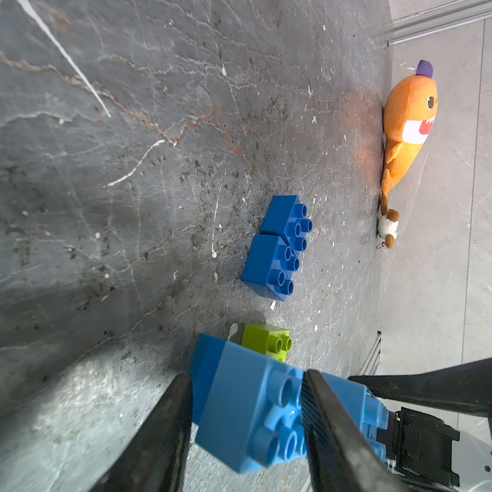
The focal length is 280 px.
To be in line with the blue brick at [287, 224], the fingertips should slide 1 in right.
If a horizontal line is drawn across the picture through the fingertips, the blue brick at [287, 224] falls above it.
